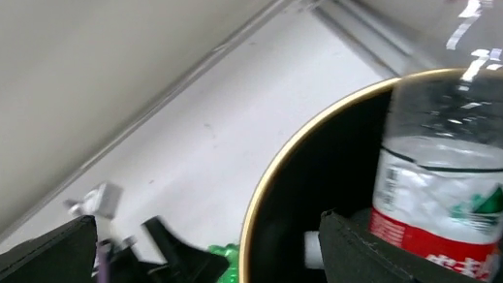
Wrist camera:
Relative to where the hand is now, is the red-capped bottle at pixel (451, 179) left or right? right
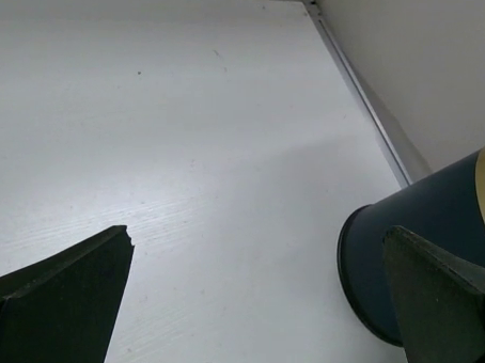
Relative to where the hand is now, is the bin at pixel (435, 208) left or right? right
